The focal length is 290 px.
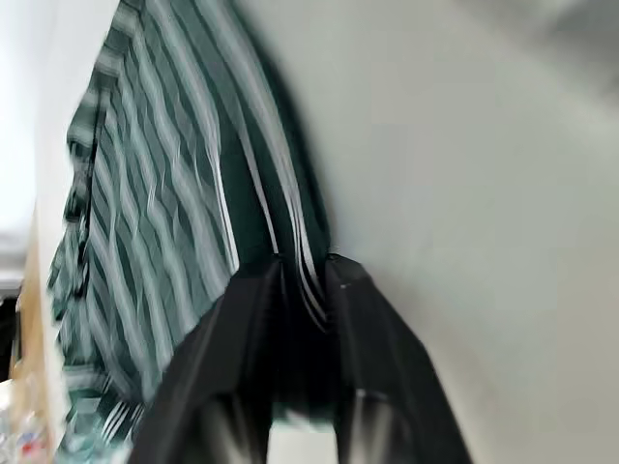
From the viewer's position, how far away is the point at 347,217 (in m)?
0.090

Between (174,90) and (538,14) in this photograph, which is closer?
(538,14)

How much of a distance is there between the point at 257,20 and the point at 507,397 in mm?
151

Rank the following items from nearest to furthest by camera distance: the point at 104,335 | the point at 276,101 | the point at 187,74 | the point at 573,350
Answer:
1. the point at 573,350
2. the point at 276,101
3. the point at 187,74
4. the point at 104,335

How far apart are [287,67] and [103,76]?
211 mm

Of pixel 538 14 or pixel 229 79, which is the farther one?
pixel 229 79

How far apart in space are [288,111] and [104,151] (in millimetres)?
210

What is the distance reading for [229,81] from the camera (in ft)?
0.405

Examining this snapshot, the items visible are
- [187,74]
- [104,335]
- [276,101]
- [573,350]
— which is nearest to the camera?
[573,350]

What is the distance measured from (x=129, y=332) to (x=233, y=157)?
0.150m

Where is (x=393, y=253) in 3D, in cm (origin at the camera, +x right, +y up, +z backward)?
(2.3, -0.2, -8.2)

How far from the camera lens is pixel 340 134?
0.308ft

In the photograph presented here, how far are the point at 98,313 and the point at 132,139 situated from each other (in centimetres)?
14.1

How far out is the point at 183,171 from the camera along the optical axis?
0.485 feet

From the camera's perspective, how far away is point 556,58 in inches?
2.44

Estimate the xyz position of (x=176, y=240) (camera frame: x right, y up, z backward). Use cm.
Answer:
(-6.9, 0.4, -15.0)

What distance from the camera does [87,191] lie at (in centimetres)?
26.5

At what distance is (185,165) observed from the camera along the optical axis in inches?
5.77

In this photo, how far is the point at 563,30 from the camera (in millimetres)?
61

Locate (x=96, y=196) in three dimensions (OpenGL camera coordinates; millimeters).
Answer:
(-184, 44, -252)

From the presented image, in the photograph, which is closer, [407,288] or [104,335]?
[407,288]

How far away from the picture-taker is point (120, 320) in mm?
204

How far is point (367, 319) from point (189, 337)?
39mm
